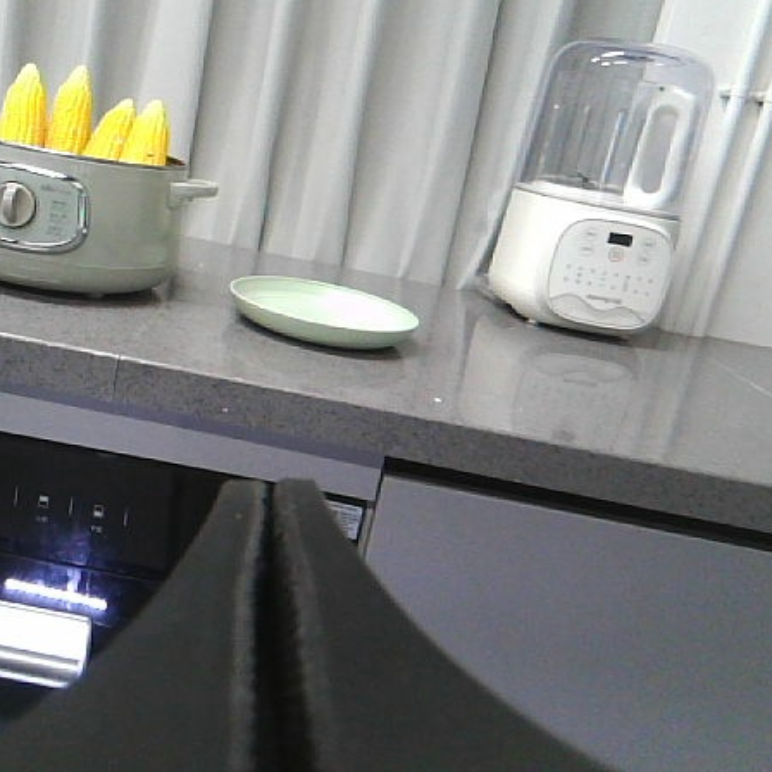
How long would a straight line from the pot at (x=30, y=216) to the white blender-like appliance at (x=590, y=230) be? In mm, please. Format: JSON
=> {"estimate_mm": 676}
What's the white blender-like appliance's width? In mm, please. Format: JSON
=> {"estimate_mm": 226}
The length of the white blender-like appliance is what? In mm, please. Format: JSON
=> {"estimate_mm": 357}
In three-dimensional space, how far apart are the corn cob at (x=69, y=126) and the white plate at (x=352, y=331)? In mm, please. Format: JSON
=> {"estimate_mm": 389}
